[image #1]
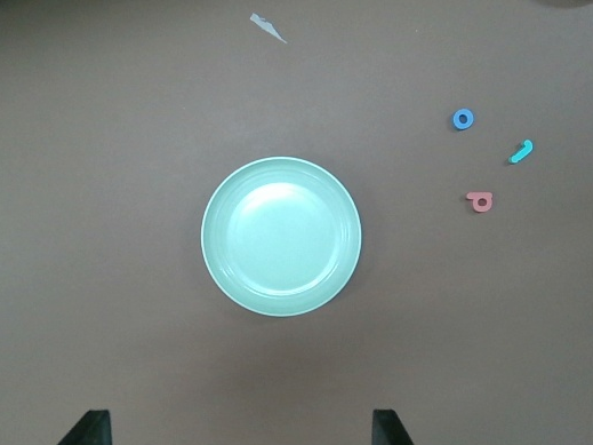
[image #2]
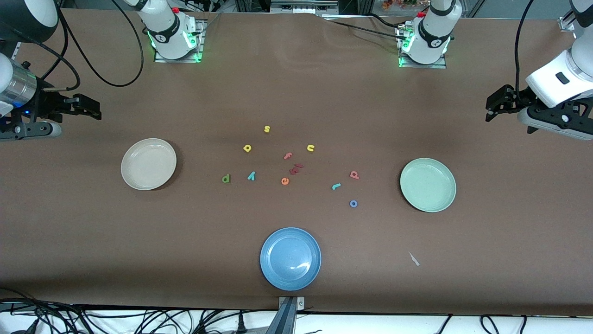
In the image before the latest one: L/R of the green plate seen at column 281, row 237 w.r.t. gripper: Right.
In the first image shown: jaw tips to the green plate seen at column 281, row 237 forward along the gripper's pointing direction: 40.6cm.
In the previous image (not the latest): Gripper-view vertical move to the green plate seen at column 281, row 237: Up.
